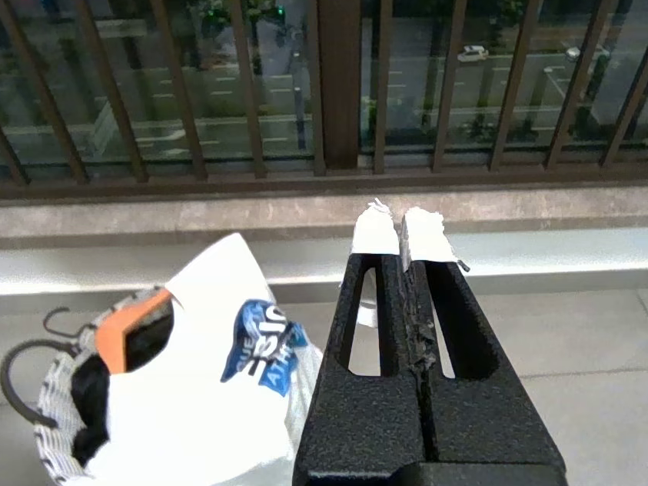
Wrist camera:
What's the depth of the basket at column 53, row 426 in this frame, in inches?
29 inches.
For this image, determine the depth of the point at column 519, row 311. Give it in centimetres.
114 centimetres.
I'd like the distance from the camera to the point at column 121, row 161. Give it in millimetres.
1084 millimetres.
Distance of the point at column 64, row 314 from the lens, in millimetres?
1222 millimetres.
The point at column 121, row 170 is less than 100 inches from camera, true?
Yes.
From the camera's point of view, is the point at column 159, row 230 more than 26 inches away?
Yes.
